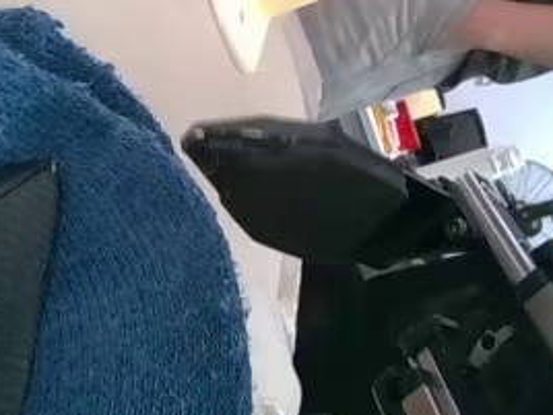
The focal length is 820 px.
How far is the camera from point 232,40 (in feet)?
1.226

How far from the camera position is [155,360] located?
0.103 meters

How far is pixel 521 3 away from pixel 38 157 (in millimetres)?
870

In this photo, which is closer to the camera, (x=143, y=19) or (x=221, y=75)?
(x=143, y=19)

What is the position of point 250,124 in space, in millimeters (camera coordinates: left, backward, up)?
(5, -159, 16)

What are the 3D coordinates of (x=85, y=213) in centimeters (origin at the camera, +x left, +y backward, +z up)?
(2.4, -10.3, -0.1)

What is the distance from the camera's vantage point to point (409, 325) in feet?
0.608

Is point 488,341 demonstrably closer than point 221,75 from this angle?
Yes

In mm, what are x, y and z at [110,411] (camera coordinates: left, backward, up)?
(20, -100, -24)

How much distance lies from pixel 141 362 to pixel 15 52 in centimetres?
4.2

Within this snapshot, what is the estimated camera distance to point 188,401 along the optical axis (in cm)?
10.2

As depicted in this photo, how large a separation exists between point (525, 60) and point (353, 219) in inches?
31.17

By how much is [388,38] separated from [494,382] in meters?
0.749

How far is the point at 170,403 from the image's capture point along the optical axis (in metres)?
0.102

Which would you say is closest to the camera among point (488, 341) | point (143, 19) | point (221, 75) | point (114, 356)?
point (114, 356)

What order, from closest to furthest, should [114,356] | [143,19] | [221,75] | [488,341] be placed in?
1. [114,356]
2. [488,341]
3. [143,19]
4. [221,75]

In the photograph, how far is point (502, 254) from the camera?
0.561ft

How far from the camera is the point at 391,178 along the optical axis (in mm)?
169

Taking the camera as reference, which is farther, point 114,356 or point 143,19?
point 143,19

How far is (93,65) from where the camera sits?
0.110 m

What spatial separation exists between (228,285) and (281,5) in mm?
356

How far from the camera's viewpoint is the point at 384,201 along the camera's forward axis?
0.172 meters

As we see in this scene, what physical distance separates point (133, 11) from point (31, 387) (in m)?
0.189
